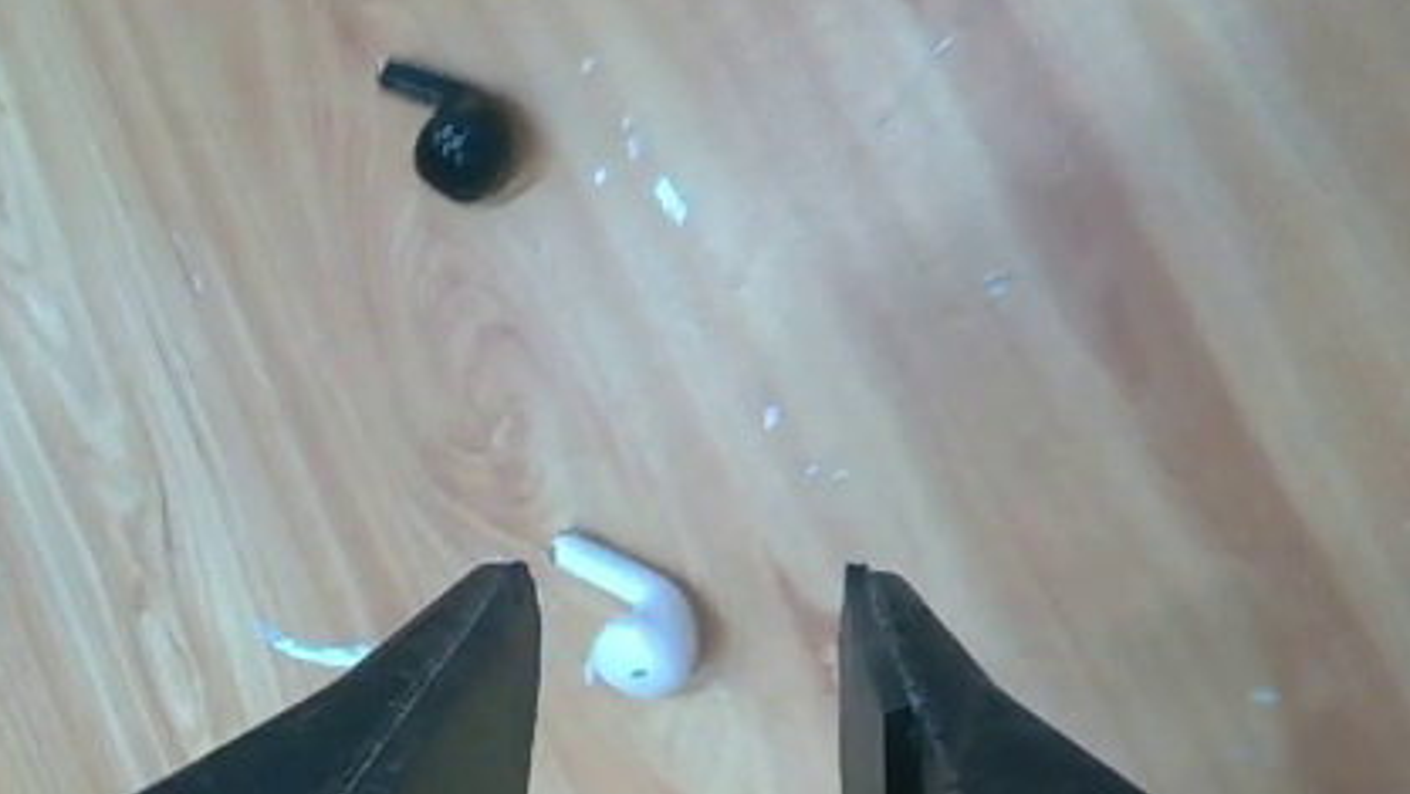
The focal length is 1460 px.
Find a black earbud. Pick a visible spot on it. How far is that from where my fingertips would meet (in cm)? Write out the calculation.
Where the fingertips would meet: pixel (667, 610), depth ≈ 14.9 cm
Black earbud: pixel (461, 140), depth ≈ 23.6 cm
Ahead = object depth - fingertip depth = 23.6 - 14.9 = 8.7 cm
Right of the fingertips ≈ -3.7 cm
Down from the fingertips ≈ -6.6 cm
Straight-line distance = √(ahead² + right² + down²) = √(8.7² + (-3.7)² + (-6.6)²) = 11.5 cm
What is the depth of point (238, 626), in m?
0.275
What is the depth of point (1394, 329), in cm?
19.0
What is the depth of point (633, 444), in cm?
23.8
